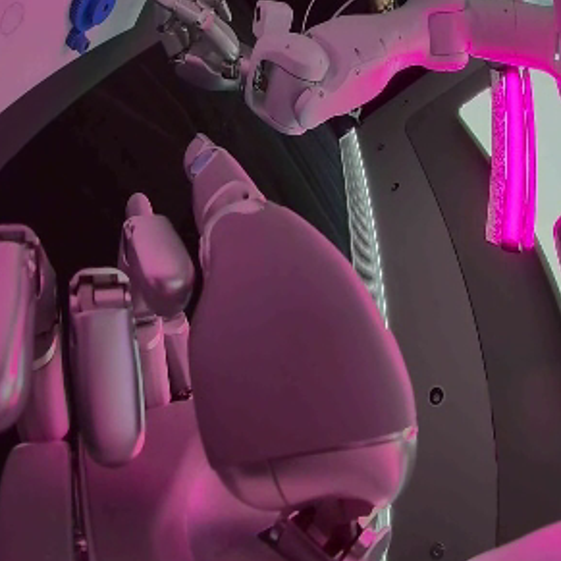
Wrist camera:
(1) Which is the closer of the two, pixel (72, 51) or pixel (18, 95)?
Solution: pixel (18, 95)
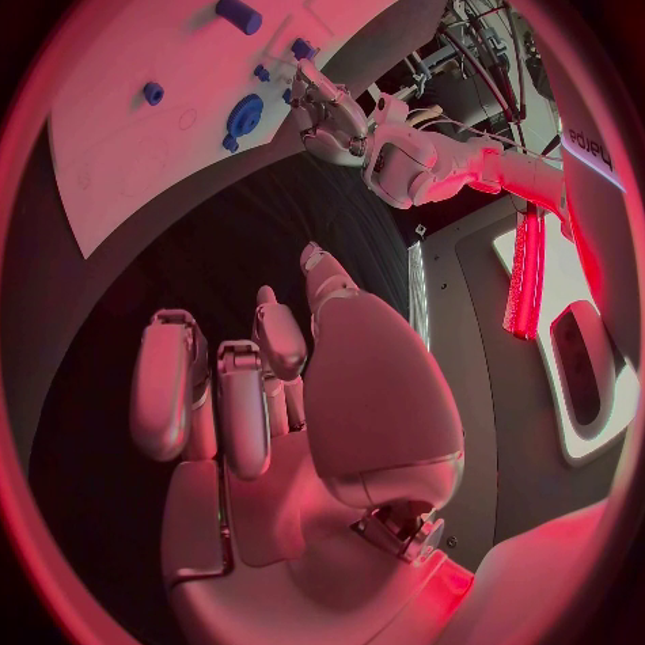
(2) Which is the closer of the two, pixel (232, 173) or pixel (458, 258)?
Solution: pixel (232, 173)
